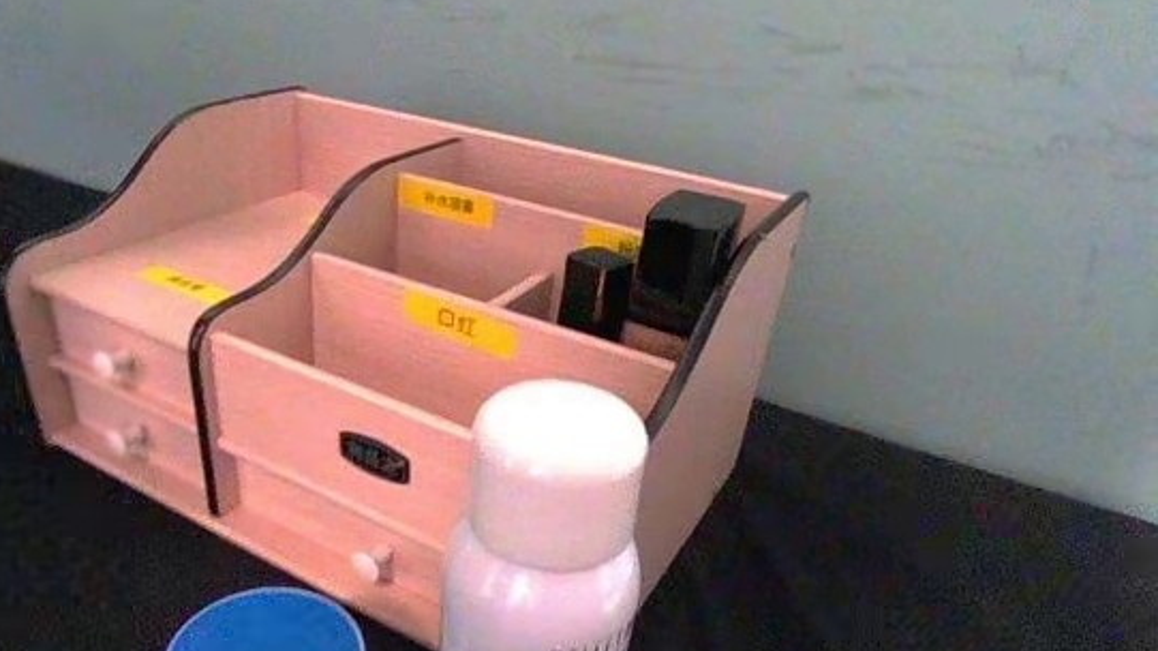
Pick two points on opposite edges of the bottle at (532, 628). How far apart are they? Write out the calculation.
Actual span ≈ 4.1 cm
Endpoints: (442, 623), (630, 634)
Span in pixels = √((630 − 442)² + (634 − 623)²) = 188 px
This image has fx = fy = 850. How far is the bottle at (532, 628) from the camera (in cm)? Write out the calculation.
Distance from the camera = focal length × actual span / span in pixels = 850 × 4.1 / 188 = 18.5 cm
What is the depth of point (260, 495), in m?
0.349
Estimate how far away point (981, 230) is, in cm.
39.4
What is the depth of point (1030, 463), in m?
0.429
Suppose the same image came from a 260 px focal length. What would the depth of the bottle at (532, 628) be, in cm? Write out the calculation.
Distance from the camera = focal length × actual span / span in pixels = 260 × 4.1 / 188 = 5.7 cm
